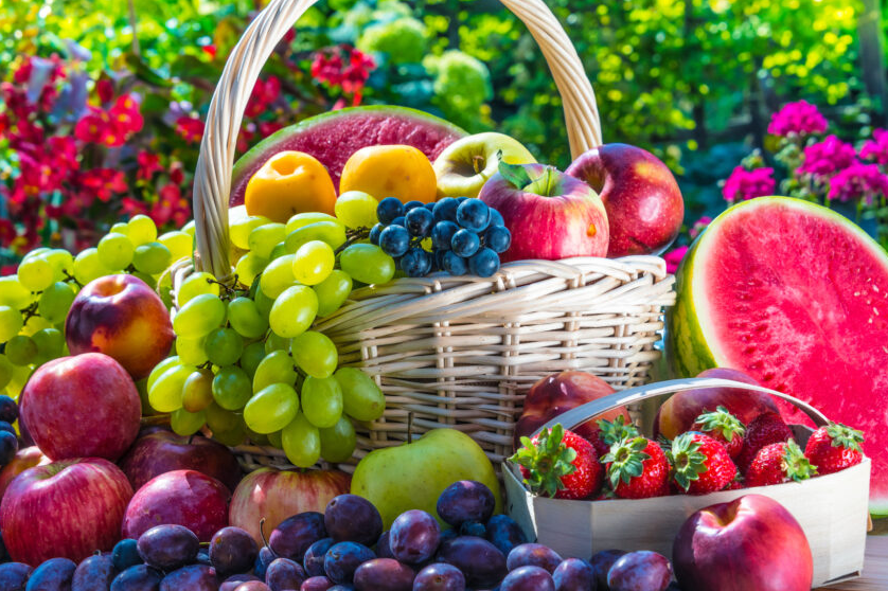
(1) Can you estimate how wide the red apple near (64, 511) actually is? Tell me briefly.
Solution: Around 7.7 cm across.
(2) Quick check: how far is the green apple near (421, 472) from the strawberry near (558, 465)? Tell me briefly.
Solution: Roughly 10.4 cm.
(3) Which one is more in the foreground, the red apple near (64, 511) or the strawberry near (558, 465)? Tell me briefly.
Solution: It looks like the strawberry is nearer.
